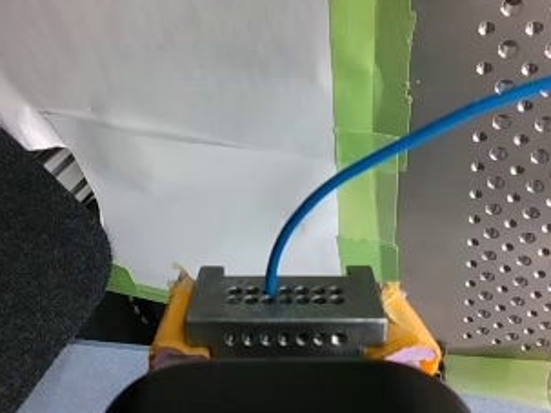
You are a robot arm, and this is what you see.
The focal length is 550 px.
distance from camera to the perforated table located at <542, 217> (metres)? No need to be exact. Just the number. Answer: 0.31
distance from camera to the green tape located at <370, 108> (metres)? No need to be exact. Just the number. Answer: 0.31
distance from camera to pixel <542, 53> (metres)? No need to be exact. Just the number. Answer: 0.25
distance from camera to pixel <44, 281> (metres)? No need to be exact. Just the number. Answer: 0.49
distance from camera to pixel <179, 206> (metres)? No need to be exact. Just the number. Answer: 0.46
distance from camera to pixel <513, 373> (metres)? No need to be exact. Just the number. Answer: 0.41
